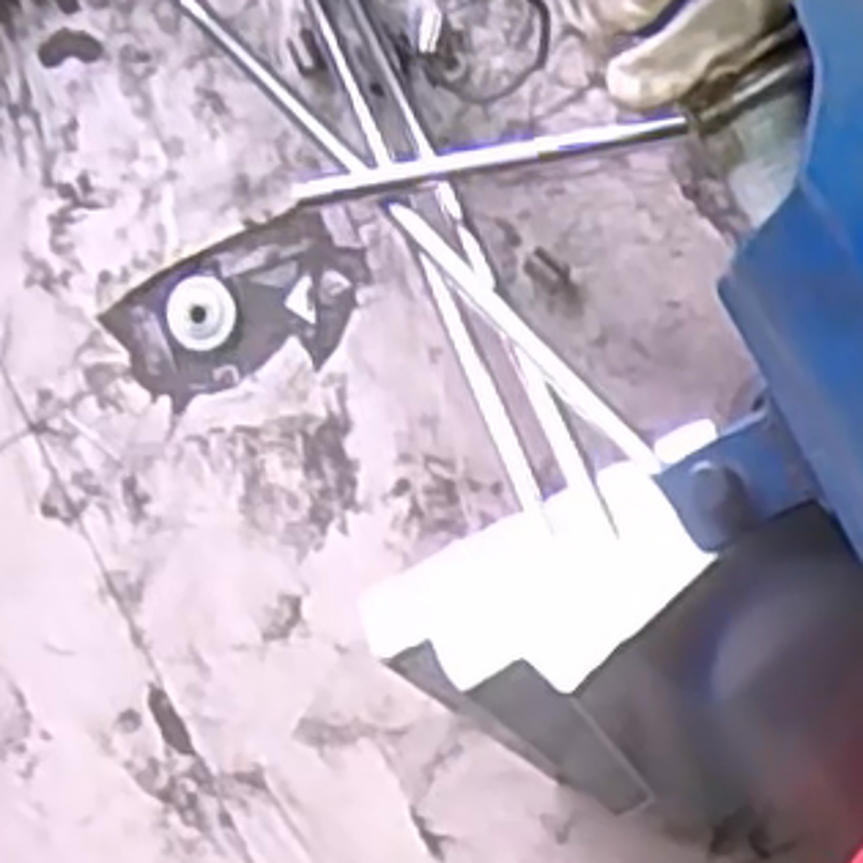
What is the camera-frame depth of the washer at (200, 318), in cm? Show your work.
Opposite edges: (200, 273), (200, 353)
Actual span across the line of sight ≈ 6.6 cm
Apparent span = 353 − 273 = 80 px
Focal length ≈ 1630 px
Depth = focal length × actual span / apparent span = 1630 × 6.6 / 80 = 134.5 cm
